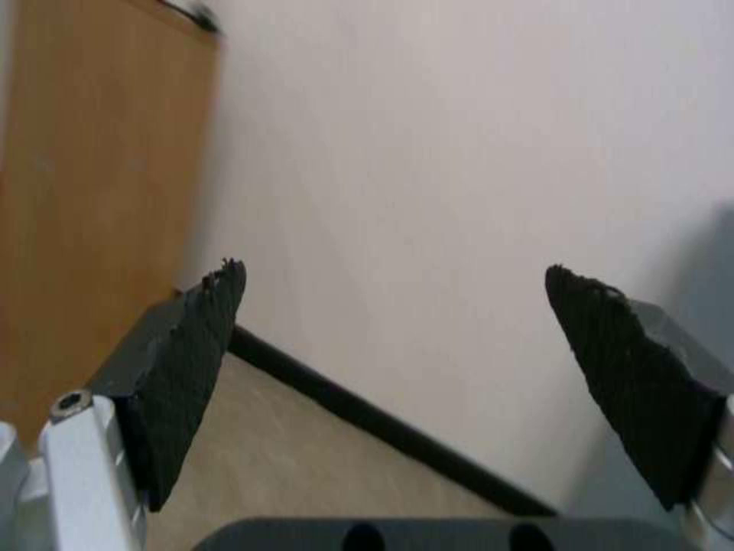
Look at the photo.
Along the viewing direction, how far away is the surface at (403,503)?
66.1 centimetres
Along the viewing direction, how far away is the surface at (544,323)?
68.9 centimetres
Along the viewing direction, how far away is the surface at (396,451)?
75.7 centimetres
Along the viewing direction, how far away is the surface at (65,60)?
35.6 centimetres
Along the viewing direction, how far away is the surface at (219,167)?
71.8 centimetres
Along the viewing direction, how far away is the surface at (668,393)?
8.6 centimetres
